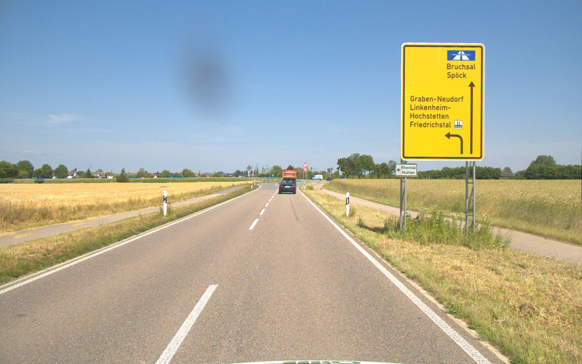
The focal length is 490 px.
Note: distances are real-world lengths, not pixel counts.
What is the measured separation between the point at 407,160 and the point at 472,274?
19.2 ft

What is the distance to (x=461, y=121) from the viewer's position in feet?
43.4

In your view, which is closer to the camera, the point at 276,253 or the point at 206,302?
the point at 206,302

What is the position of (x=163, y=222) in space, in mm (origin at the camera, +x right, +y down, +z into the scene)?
(-4673, 1470, 17341)

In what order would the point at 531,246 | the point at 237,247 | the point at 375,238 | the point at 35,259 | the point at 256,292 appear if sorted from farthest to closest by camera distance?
1. the point at 531,246
2. the point at 375,238
3. the point at 237,247
4. the point at 35,259
5. the point at 256,292

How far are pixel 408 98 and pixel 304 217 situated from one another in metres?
7.86

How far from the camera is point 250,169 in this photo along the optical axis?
230 feet

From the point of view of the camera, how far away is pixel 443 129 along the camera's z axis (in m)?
13.2

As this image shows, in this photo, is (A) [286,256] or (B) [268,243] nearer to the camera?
(A) [286,256]

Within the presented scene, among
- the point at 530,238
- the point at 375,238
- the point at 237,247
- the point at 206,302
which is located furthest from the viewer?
the point at 530,238

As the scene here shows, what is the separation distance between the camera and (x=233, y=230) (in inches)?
575

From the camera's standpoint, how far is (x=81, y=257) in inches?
393

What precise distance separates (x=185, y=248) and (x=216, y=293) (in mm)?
4492

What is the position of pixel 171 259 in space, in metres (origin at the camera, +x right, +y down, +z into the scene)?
(-2.41, 1.49, 9.51)

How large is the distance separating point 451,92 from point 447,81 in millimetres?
304

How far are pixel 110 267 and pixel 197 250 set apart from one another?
90.0 inches

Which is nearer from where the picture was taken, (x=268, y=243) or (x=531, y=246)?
(x=268, y=243)

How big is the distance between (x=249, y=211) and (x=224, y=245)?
40.4 feet

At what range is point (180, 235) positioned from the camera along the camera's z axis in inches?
529

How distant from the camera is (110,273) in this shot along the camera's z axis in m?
8.10

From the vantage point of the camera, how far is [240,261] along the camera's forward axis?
30.4 ft

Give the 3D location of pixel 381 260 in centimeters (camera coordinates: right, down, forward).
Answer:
(165, 150, 945)

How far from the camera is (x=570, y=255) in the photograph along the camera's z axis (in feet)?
39.0
